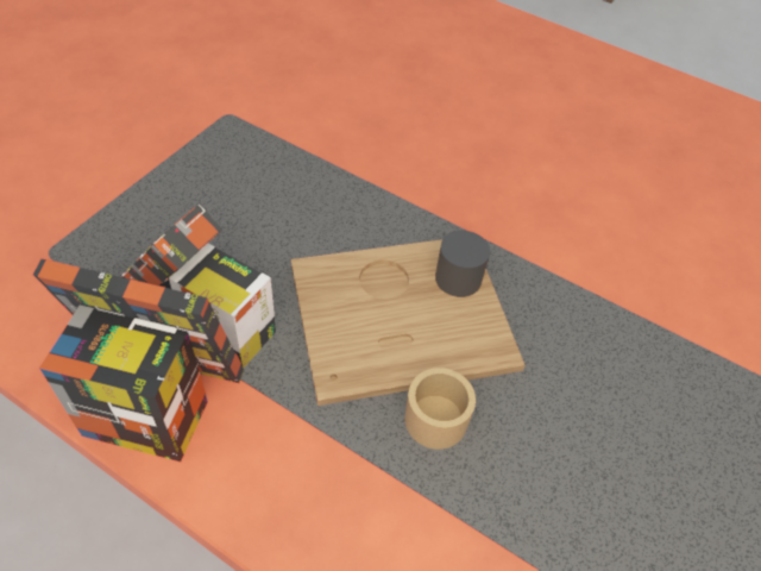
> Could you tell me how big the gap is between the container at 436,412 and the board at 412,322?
0.2 inches
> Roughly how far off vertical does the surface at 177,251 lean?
54 degrees
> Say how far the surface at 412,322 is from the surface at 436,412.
3.2 inches
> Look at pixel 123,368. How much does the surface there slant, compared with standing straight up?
90 degrees
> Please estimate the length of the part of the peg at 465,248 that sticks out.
1.6 inches
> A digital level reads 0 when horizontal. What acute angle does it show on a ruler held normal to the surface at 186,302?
77 degrees
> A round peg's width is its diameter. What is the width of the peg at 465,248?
1.6 inches
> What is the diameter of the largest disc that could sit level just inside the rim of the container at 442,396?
1.5 inches
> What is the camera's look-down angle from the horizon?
52 degrees
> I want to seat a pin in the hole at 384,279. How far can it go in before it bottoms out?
0.2 inches
